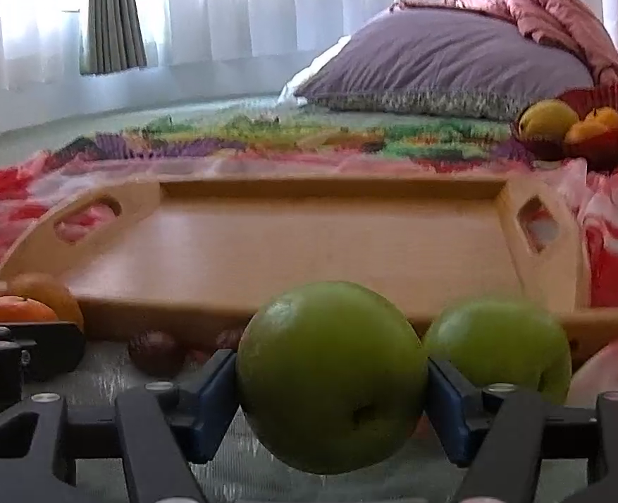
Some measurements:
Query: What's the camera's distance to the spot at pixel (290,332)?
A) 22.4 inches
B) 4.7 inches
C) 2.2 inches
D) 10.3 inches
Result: B)
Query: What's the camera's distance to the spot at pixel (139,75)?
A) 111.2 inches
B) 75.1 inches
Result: B)
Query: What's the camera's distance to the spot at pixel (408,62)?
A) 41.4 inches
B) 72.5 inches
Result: A)
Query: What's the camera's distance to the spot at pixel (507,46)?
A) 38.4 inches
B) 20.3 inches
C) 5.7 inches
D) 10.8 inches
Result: A)
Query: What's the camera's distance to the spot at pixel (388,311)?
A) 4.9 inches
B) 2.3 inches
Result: A)
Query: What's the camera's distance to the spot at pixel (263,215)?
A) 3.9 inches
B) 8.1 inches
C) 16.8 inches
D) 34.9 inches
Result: C)
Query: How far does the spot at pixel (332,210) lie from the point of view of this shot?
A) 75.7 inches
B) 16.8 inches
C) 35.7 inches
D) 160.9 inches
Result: B)
